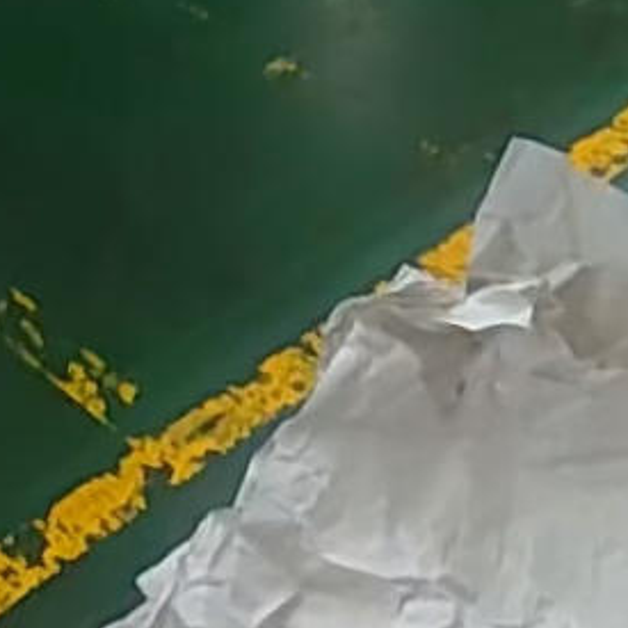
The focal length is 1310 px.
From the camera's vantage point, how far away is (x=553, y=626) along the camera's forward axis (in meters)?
0.51

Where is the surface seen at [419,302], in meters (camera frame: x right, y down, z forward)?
(0.040, -0.004, 0.514)

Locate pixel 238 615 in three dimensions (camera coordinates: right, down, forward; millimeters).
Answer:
(-27, 106, 459)

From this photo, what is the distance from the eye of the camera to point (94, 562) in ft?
2.05

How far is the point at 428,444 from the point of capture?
1.733 feet

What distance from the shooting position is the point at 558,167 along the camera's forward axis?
1.721ft

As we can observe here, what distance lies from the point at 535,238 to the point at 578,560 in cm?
12.9

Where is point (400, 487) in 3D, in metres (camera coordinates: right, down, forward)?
(0.033, 0.068, 0.515)

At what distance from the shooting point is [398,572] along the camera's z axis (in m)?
0.49

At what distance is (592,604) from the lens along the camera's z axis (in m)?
0.52

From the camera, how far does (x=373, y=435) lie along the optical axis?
0.51 metres

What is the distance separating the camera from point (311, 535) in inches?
19.00

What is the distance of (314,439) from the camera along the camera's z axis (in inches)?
19.56

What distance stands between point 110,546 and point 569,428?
230 millimetres
